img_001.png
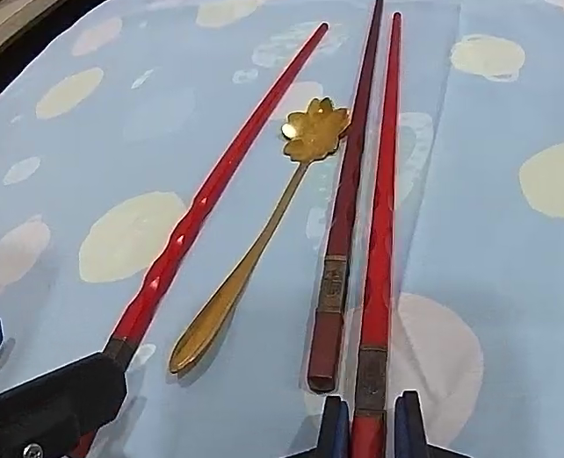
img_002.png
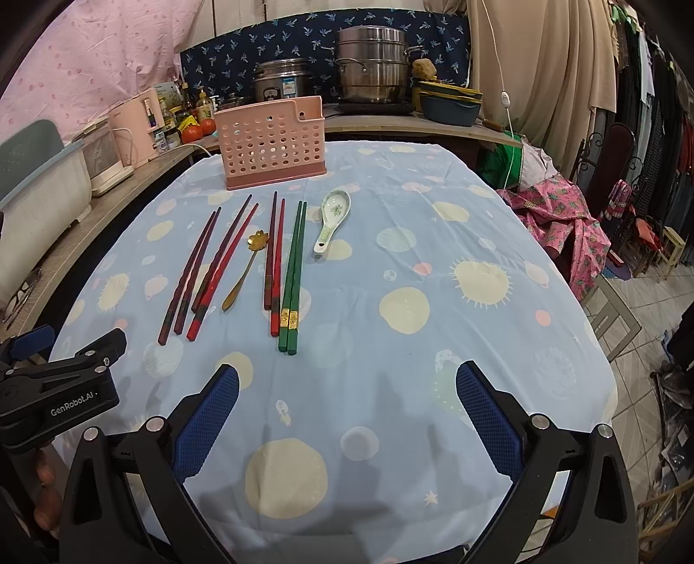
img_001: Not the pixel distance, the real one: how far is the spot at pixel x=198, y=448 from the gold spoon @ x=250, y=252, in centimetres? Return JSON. {"value_cm": 6.7}
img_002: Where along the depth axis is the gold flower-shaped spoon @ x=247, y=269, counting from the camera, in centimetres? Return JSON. {"value_cm": 27.5}
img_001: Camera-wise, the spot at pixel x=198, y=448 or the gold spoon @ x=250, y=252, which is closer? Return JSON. {"value": "spot at pixel x=198, y=448"}
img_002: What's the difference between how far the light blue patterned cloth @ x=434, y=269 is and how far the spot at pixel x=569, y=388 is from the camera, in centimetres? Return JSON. {"value_cm": 10.4}
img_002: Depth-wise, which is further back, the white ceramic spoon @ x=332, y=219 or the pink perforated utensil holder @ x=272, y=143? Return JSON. {"value": "pink perforated utensil holder"}
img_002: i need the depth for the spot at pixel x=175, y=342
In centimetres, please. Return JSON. {"value_cm": 20.9}
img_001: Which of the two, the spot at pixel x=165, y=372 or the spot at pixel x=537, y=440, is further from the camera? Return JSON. {"value": "spot at pixel x=165, y=372"}
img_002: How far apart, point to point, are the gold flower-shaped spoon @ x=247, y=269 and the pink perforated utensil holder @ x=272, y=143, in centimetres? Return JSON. {"value_cm": 25.0}
